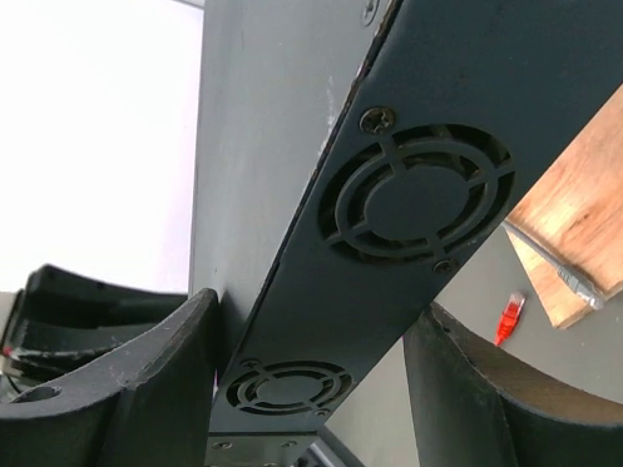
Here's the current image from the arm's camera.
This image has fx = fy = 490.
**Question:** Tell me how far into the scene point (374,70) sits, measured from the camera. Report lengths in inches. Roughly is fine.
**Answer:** 3 in.

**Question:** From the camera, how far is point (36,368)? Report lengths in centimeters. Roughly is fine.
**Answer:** 32 cm.

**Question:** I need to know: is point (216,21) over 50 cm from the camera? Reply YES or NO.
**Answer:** NO.

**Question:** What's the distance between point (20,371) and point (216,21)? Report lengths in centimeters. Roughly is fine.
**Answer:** 24 cm.

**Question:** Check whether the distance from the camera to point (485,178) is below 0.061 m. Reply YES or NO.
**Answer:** NO.

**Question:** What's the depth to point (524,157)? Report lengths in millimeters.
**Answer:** 84 mm.

